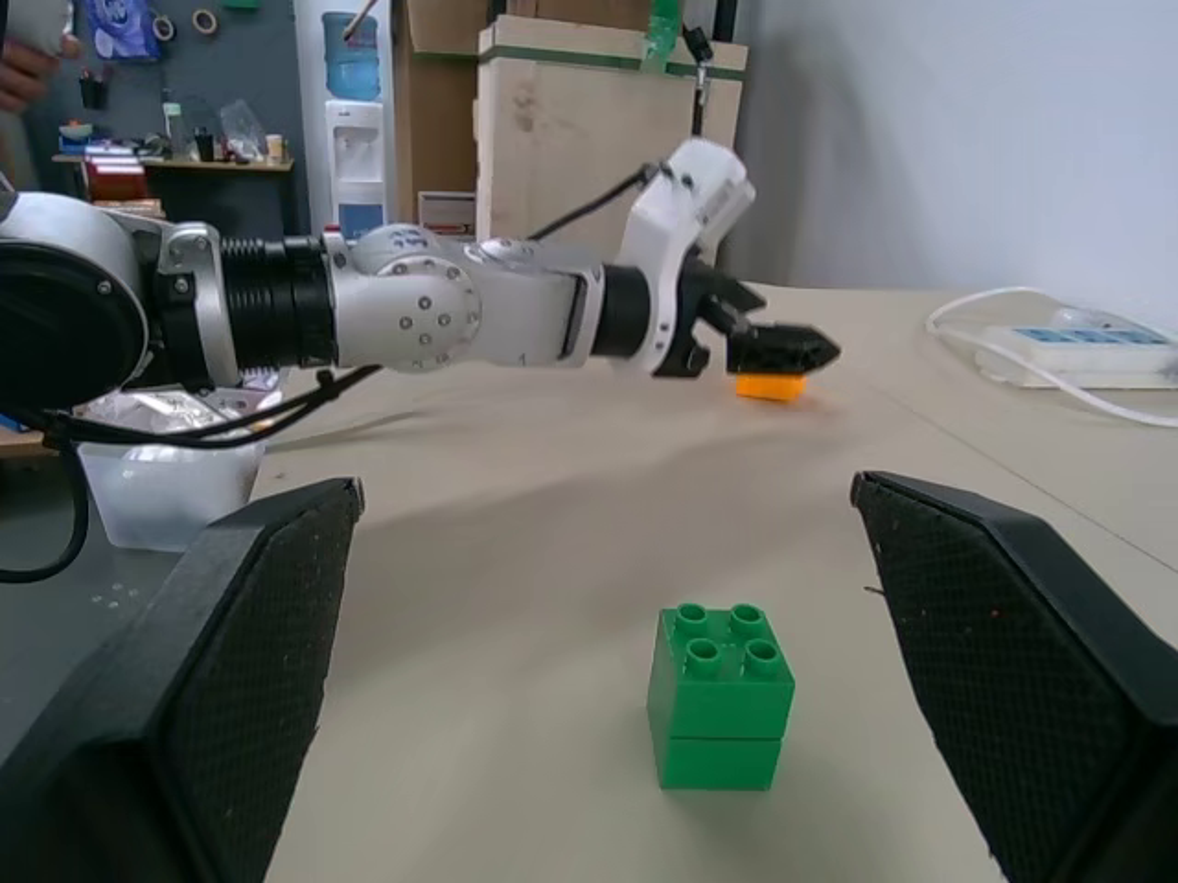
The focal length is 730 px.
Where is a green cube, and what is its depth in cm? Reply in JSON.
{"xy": [722, 696], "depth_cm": 18.5}
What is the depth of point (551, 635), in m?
0.259
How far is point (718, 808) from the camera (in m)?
0.199
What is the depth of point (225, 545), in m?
0.073
